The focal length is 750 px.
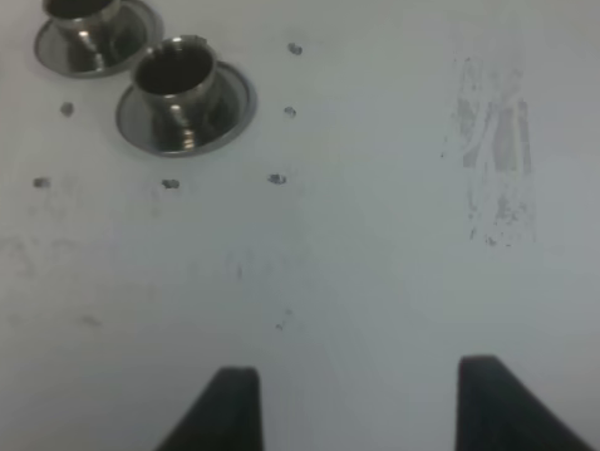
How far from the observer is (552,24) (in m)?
0.551

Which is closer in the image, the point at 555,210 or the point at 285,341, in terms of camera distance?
the point at 285,341

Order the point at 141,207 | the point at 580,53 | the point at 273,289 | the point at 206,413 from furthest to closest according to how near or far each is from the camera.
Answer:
the point at 580,53 → the point at 141,207 → the point at 273,289 → the point at 206,413

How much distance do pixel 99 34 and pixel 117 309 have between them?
234 millimetres

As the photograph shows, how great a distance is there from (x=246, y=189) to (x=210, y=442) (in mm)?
397

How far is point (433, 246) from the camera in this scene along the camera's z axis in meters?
0.440

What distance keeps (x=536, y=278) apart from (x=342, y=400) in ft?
0.422

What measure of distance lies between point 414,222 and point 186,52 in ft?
0.658

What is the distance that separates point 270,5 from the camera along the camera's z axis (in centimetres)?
60.6

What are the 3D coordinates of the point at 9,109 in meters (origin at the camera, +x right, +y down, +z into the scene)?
(-0.212, -0.085, 0.562)

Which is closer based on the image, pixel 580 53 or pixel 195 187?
pixel 195 187

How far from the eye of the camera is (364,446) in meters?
0.372

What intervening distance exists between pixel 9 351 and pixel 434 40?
14.00 inches

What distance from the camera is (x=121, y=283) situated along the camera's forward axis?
0.451m

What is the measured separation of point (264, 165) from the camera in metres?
0.497

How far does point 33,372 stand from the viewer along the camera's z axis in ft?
1.383

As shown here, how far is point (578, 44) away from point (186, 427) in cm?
51.0

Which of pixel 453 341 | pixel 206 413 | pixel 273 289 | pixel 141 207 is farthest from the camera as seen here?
pixel 141 207

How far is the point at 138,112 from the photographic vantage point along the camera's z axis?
0.527 metres

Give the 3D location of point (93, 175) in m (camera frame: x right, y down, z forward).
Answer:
(-0.138, -0.034, 0.510)

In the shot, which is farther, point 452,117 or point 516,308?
point 452,117

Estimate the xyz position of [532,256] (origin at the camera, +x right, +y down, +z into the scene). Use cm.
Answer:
(13.2, 1.8, 42.8)

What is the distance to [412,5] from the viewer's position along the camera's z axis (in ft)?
1.919
